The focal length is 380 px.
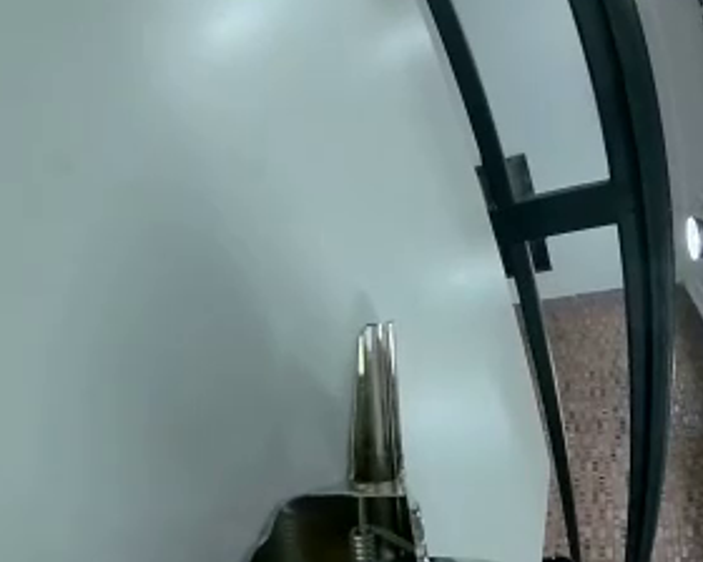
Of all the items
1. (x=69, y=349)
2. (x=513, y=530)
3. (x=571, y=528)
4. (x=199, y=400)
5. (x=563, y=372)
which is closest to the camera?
(x=69, y=349)

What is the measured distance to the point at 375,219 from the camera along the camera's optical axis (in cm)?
20.1

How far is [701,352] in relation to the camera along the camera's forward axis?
3367 millimetres

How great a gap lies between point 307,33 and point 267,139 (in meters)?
0.075

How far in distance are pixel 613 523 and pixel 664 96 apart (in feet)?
17.087

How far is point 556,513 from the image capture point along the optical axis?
2639mm

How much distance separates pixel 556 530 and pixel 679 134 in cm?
520.0

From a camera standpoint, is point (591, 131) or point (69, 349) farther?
point (591, 131)

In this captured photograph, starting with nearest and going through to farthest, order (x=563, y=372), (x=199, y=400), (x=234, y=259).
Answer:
(x=199, y=400) → (x=234, y=259) → (x=563, y=372)

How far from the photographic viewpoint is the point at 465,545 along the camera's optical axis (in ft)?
0.696

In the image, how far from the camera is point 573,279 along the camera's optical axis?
5.461m

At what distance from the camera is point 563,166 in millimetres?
4935

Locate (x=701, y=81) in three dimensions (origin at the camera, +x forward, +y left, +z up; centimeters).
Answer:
(360.1, -422.7, 290.6)

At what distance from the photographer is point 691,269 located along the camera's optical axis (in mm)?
4418

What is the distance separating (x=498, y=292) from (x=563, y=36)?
563.9 centimetres

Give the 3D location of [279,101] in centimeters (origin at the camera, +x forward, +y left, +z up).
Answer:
(15.6, 3.0, 7.3)

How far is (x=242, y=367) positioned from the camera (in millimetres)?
115

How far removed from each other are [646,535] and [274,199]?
1.196 metres

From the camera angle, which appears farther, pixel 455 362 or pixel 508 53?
pixel 508 53

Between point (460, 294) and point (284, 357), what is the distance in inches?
7.46

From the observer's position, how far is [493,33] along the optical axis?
4658 mm

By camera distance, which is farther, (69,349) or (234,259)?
(234,259)

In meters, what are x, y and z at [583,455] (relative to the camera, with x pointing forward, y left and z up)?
(3.073, -2.328, -1.685)
